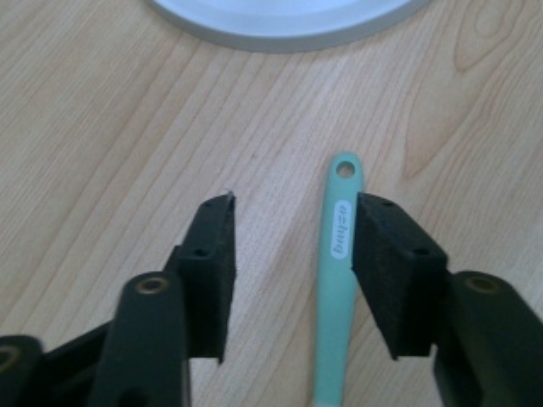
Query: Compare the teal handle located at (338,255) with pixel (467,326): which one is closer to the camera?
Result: pixel (467,326)
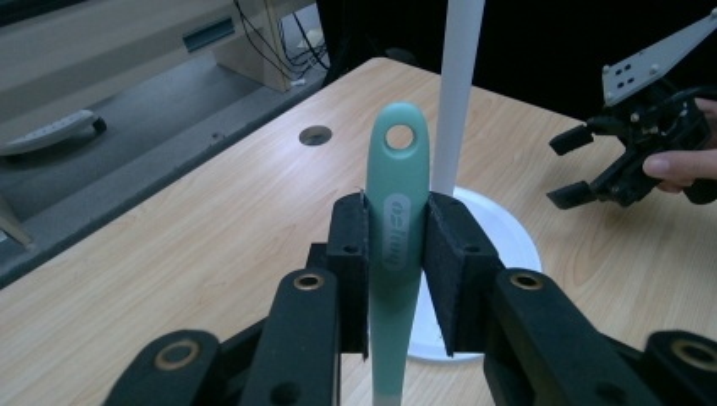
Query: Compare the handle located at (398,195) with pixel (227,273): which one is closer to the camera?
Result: the handle located at (398,195)
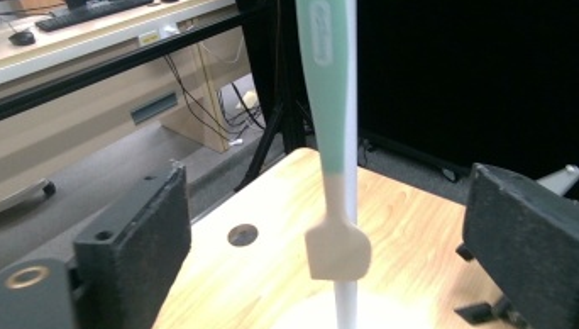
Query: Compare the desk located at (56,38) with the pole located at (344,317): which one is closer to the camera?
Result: the pole
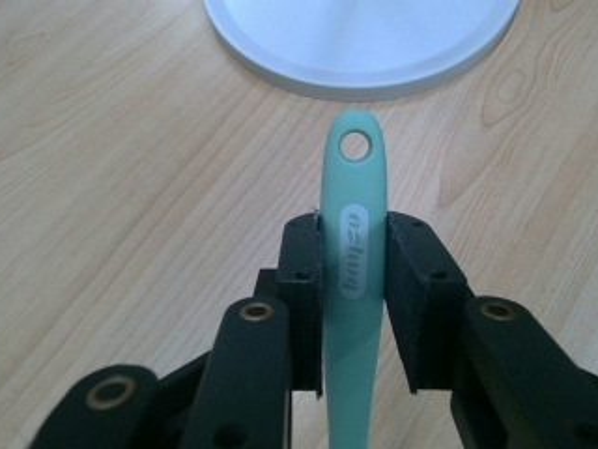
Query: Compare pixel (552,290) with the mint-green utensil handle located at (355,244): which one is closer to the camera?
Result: the mint-green utensil handle located at (355,244)
